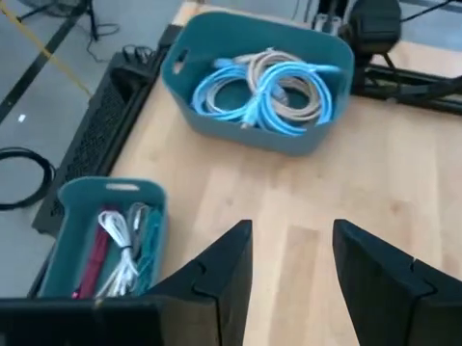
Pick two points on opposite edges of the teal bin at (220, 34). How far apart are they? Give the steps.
Real span ≈ 21.4 cm
Edges: (241, 142), (270, 21)
Span in pixels = √((270 − 241)² + (142 − 21)²) = 124 px
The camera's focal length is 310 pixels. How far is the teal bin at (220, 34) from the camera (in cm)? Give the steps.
Distance = focal length × real span / span in pixels = 310 × 21.4 / 124 = 53.5 cm
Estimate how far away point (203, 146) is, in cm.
53.8
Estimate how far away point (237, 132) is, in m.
0.498
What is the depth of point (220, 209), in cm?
48.8
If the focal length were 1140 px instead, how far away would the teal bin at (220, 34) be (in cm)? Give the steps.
Distance = focal length × real span / span in pixels = 1140 × 21.4 / 124 = 196.7 cm
